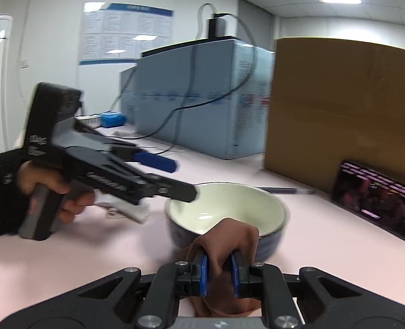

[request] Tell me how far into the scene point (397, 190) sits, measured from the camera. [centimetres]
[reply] Roughly 25.1 centimetres
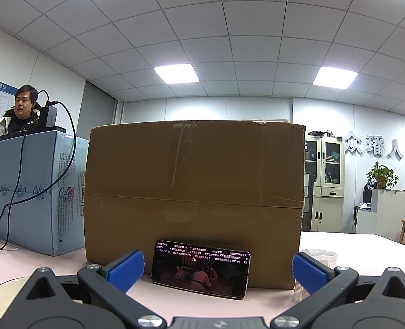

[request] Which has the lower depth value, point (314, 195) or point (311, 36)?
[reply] Point (311, 36)
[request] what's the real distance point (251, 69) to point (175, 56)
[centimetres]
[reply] Roughly 107.8 centimetres
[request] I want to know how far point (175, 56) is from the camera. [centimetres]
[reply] Roughly 289.8 centimetres
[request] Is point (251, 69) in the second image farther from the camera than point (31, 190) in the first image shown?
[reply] Yes
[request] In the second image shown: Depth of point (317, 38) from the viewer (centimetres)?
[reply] Roughly 211.0 centimetres
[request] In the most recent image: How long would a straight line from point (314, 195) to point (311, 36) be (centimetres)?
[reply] Roughly 237.0 centimetres
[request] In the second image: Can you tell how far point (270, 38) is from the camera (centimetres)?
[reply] Roughly 231.9 centimetres
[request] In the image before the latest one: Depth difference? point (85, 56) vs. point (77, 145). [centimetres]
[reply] Roughly 193.0 centimetres
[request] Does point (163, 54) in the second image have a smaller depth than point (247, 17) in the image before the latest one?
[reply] Yes
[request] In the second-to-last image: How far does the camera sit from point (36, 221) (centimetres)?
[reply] Roughly 21.4 centimetres
